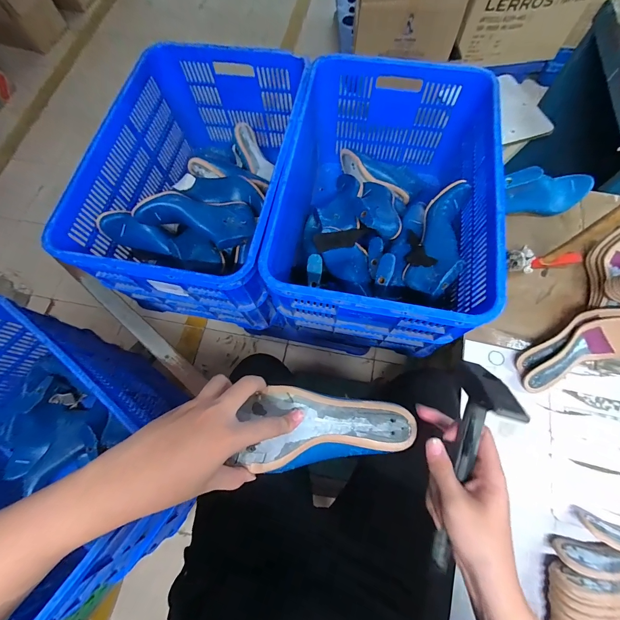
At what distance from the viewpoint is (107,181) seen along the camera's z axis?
2.306ft

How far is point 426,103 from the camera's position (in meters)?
0.794

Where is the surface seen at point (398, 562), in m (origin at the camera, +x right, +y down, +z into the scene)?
(0.133, 0.378, 0.459)

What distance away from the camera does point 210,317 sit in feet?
2.624

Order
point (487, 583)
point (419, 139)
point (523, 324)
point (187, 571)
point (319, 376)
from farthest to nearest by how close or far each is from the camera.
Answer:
point (319, 376) > point (419, 139) > point (523, 324) > point (187, 571) > point (487, 583)

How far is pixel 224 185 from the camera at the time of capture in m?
0.799

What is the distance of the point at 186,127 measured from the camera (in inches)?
36.60

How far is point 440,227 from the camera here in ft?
2.267

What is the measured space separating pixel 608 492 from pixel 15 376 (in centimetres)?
145.3

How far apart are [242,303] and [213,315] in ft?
0.570

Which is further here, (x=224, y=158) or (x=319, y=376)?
(x=319, y=376)

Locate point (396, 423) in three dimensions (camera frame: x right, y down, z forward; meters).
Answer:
(0.104, 0.136, 0.367)

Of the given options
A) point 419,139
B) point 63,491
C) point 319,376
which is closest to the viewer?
point 63,491

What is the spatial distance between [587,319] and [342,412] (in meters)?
0.552

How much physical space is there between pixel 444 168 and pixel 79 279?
102.7 cm

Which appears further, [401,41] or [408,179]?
[401,41]

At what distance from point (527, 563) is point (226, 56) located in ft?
4.033

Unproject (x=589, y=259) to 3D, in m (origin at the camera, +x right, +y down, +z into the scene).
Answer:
(0.607, -0.110, 0.667)

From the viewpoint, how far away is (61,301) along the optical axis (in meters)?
1.718

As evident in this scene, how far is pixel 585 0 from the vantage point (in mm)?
1658

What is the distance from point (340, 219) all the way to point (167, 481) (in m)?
0.690

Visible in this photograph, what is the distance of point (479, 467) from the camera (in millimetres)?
323

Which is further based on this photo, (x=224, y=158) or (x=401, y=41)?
(x=401, y=41)
